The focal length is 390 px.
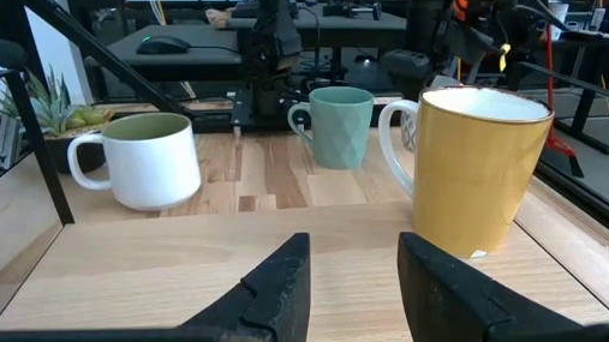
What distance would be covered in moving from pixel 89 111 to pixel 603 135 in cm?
359.8

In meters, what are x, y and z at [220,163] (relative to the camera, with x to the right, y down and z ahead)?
(-0.120, -0.010, 0.570)

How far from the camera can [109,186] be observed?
0.461 m

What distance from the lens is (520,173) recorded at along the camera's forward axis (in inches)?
10.35

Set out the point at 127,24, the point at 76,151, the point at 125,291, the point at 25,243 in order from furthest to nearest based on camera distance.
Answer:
the point at 127,24 → the point at 76,151 → the point at 25,243 → the point at 125,291

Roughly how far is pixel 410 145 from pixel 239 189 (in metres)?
0.287

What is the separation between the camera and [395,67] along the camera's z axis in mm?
477

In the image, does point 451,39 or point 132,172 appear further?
point 451,39

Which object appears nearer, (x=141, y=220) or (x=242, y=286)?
(x=242, y=286)

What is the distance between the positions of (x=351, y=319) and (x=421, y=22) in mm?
395

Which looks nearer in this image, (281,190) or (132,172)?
(132,172)

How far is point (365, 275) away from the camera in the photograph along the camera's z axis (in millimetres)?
291

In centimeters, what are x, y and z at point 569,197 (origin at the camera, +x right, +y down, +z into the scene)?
(33.4, 3.3, 47.3)

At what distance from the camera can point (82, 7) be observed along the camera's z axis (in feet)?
10.016

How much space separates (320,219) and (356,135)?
0.667 ft

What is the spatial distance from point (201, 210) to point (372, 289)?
0.248 m

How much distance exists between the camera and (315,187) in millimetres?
507

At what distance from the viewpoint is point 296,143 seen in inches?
25.30

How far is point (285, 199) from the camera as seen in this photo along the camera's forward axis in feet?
1.569

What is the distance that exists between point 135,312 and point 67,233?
0.130 m

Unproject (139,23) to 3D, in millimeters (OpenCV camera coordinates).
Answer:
(-1265, -1138, 3087)

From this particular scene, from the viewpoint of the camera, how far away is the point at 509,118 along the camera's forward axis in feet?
0.923

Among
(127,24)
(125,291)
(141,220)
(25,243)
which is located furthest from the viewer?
(127,24)
